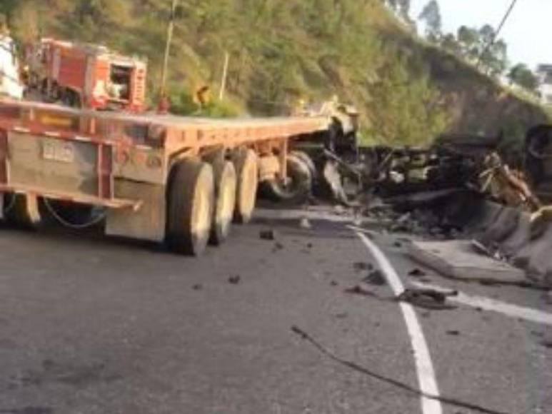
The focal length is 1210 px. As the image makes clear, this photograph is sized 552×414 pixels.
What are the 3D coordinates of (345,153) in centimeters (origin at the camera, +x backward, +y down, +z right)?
(-2678, -118, 155)

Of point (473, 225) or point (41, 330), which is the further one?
point (473, 225)

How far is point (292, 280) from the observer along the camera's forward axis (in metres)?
11.9

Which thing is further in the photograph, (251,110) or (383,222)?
(251,110)

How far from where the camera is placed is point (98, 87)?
86.7 ft

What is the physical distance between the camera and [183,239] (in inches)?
498

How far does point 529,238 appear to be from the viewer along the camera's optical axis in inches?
570

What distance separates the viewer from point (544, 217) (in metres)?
14.2

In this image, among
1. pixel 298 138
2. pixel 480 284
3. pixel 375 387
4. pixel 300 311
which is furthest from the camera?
pixel 298 138

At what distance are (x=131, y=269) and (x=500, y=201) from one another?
788 centimetres

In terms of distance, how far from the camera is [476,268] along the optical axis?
42.8 ft

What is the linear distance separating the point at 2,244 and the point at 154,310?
335 cm

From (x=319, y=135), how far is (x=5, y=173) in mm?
13933

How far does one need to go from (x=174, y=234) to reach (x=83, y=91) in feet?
45.2

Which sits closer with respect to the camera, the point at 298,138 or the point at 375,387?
the point at 375,387

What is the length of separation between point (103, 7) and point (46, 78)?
168ft

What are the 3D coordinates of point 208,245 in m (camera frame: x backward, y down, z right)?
(-14.27, 0.45, -0.80)

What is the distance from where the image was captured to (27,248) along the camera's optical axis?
12148 millimetres

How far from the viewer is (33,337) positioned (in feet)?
26.4

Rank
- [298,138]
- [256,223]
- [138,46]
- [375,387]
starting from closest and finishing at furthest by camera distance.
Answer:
[375,387] → [256,223] → [298,138] → [138,46]

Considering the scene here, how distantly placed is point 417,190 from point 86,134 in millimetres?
12273

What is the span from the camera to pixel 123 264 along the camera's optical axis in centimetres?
1173

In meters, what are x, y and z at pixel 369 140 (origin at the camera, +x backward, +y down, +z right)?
(-55.28, -3.02, 4.28)
